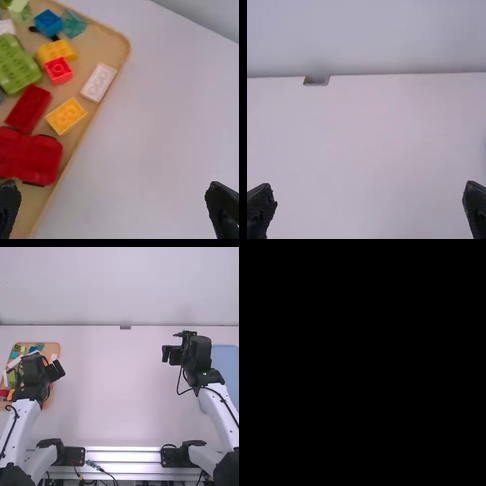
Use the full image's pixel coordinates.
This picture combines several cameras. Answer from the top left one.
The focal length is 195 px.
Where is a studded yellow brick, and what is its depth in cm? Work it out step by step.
Location: (66, 115)
Opposite edges: (52, 127), (79, 104)
Span in the image = √((79 - 52)² + (127 - 104)²) = 35 px
Physical span ≈ 4.8 cm
Depth = focal length × physical span / span in the image = 195 × 4.8 / 35 = 26.7 cm
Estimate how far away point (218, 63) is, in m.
0.37
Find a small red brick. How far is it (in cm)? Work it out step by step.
Location: (58, 70)
Opposite edges: (53, 59), (64, 82)
Span in the image = √((64 - 53)² + (82 - 59)²) = 25 px
Physical span ≈ 3.7 cm
Depth = focal length × physical span / span in the image = 195 × 3.7 / 25 = 28.9 cm
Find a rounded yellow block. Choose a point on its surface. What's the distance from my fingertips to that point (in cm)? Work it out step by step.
Where the fingertips would meet: at (112, 191), depth ≈ 9.5 cm
Rounded yellow block: at (56, 51), depth ≈ 29.7 cm
Ahead = object depth - fingertip depth = 29.7 - 9.5 = 20.2 cm
Right of the fingertips ≈ -8.5 cm
Down from the fingertips ≈ -14.2 cm
Total distance = √(ahead² + right² + down²) = √(20.2² + (-8.5)² + (-14.2)²) = 26.1 cm
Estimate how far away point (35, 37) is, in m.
0.32
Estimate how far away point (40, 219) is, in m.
0.23
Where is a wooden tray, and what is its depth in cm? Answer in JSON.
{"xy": [121, 44], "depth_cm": 34.5}
